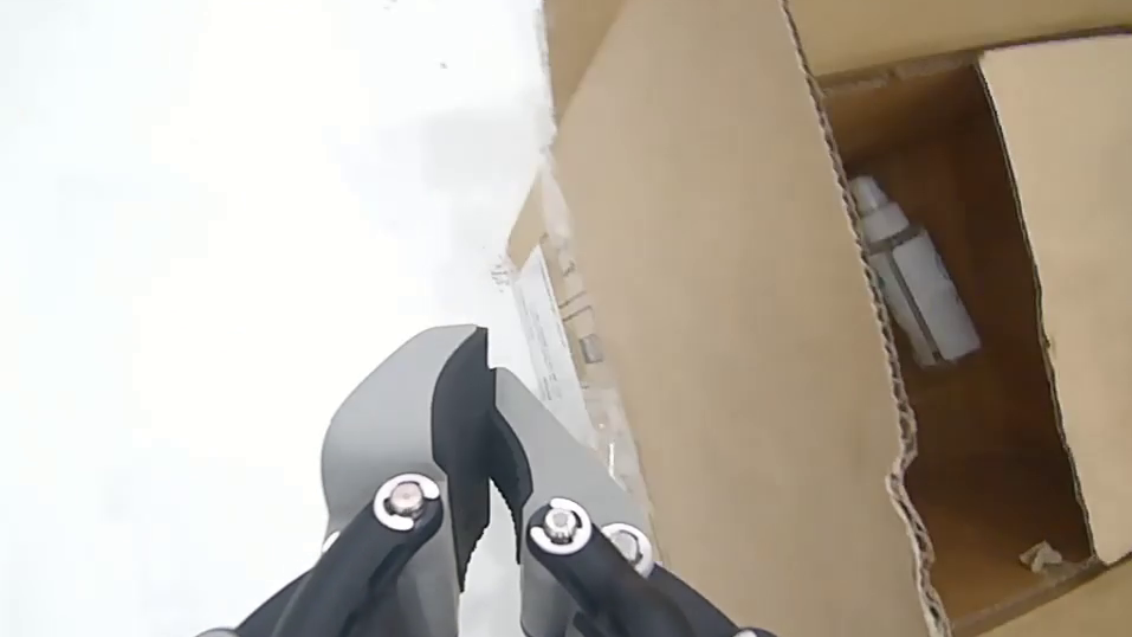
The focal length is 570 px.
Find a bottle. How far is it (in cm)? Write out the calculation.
Position in the image: (907, 268)
Opposite edges: (863, 175), (952, 361)
Apparent size = √((952 - 863)² + (361 - 175)²) = 206 px
Physical size ≈ 13.4 cm
Depth = focal length · physical size / apparent size = 570 · 13.4 / 206 = 37.1 cm
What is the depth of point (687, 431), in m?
0.167
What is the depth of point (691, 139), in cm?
12.4
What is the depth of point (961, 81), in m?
0.252
